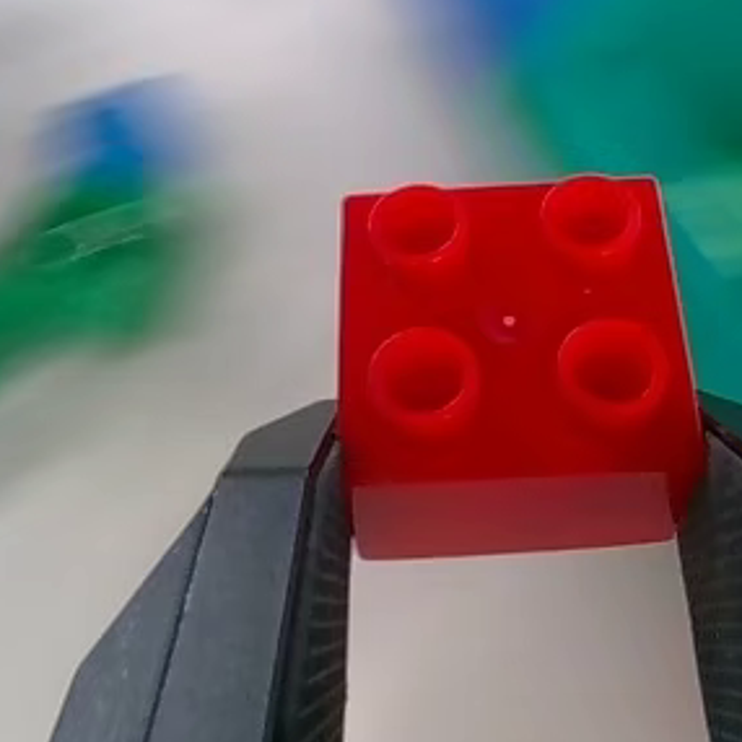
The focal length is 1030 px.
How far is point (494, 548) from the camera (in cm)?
9.9
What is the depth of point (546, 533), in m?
0.096
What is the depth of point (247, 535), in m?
0.072
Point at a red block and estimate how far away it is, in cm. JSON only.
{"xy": [512, 403], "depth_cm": 8.9}
